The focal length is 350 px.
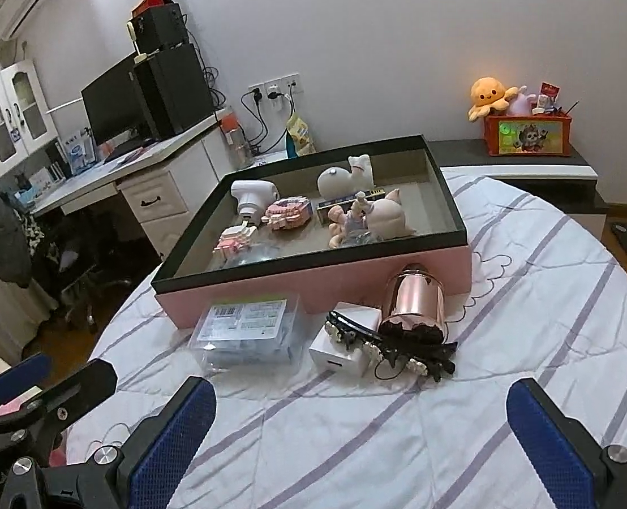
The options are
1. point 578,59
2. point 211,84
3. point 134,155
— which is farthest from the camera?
point 211,84

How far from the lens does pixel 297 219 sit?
0.391m

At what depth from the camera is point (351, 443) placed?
0.625 ft

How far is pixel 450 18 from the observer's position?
3.423 feet

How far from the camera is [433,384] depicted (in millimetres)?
206

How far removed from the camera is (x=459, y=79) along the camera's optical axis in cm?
118.4

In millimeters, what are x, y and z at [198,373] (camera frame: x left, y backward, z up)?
(101, -275, -99)

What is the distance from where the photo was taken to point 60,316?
1.962 meters

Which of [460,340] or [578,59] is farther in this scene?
[578,59]

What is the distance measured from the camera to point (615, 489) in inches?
1.51

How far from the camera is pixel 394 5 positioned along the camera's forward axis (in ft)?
3.531

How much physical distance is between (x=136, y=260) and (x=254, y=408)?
219.4 centimetres

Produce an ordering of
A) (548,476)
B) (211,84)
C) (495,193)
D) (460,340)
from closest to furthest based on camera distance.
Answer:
1. (548,476)
2. (460,340)
3. (495,193)
4. (211,84)

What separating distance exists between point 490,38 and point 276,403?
142.7cm

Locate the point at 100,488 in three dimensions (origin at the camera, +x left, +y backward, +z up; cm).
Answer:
(4.9, -5.3, -4.8)

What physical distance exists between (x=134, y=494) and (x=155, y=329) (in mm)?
312

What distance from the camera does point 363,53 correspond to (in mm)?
1236

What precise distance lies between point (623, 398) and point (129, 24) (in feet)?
5.519

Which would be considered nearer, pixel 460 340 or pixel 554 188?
pixel 460 340

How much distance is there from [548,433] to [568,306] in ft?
0.646

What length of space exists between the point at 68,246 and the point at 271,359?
75.29 inches

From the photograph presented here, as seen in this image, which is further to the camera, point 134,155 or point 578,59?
point 134,155

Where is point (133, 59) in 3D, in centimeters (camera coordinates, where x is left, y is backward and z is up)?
(87.9, -130.6, 92.9)
